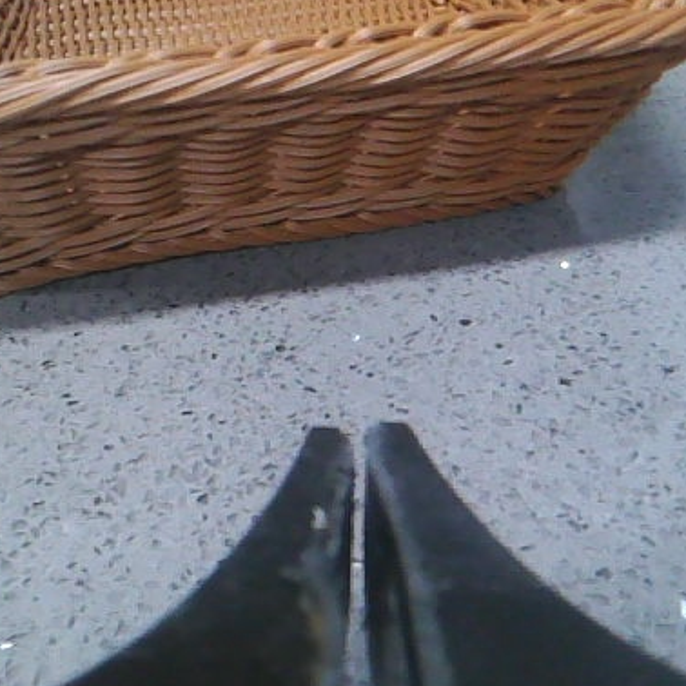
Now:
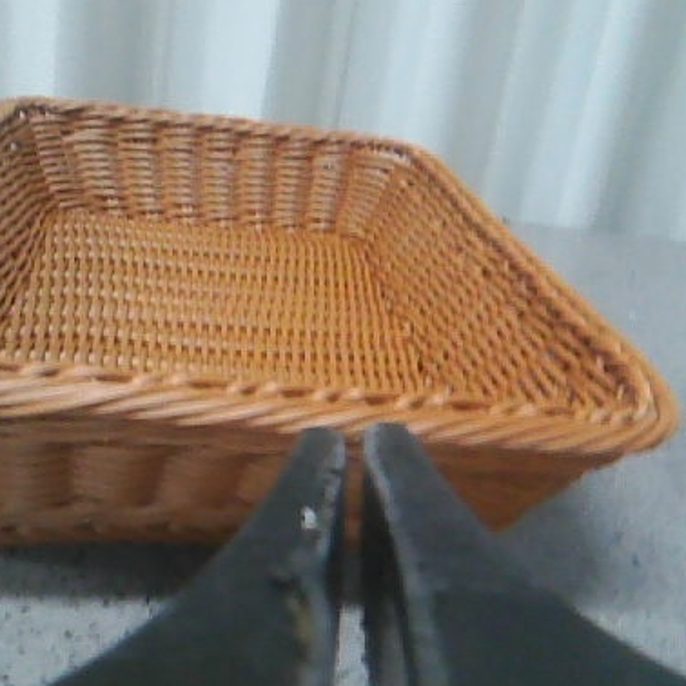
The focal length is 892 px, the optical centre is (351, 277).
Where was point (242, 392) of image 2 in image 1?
[232, 56]
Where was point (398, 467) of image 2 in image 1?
on the gripper
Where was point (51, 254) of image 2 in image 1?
[45, 9]
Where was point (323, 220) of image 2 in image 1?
out of view
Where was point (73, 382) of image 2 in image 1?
[38, 77]
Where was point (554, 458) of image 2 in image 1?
[610, 59]
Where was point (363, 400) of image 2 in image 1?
[373, 40]
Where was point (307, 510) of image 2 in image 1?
on the gripper
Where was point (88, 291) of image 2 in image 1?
[88, 35]
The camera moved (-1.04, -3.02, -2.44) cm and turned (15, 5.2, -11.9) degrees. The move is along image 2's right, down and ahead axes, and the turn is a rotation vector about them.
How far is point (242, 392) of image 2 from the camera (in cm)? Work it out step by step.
Match in image 1: (232, 56)
Lens distortion: small
With the camera's turn undone = (232, 56) rotated by (-15, -5.2, 11.9) degrees = (177, 263)
Shift in y = 263 - 392 = -129 px
Pixels from centre = 263 - 277 = -14 px
Depth = (focal length * move down - pixels from centre * move ahead) / shift = (892 * (-3.02) - (-14) * (-2.44)) / (-129) = (-2693.84 - 34.16) / (-129) = -2728 / (-129) = 21.1 cm
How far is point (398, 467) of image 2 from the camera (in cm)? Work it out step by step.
Match in image 1: it moves with the camera, so can't triangulate
Depth ≈ 9.8 cm
